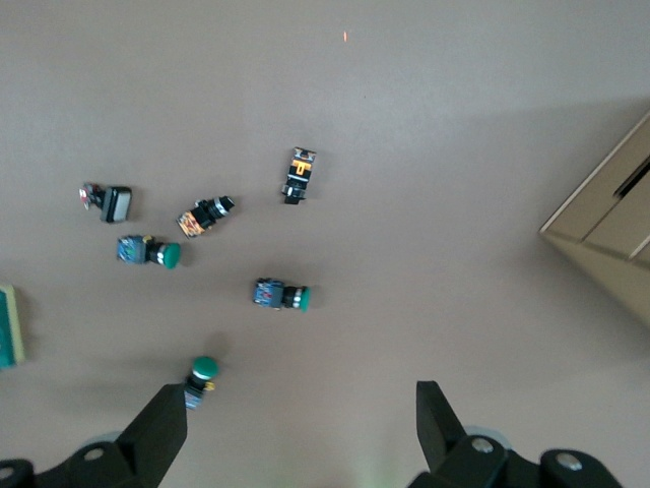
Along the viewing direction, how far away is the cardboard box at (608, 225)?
46.0 cm
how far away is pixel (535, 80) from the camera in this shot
52.3 cm
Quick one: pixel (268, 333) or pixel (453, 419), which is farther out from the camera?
pixel (268, 333)
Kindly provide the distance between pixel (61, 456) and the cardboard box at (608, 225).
88.5 cm
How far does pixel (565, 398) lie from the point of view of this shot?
63.3 cm
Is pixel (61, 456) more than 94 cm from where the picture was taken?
no
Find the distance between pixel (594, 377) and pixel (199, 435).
64.9 cm
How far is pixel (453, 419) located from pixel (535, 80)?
54.6 cm
